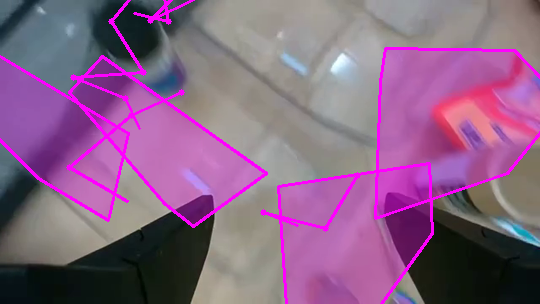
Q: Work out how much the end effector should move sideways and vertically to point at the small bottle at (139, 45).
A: 10.5 centimetres left, then 6.2 centimetres up
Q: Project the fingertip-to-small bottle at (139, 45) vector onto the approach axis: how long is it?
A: 11.1 centimetres
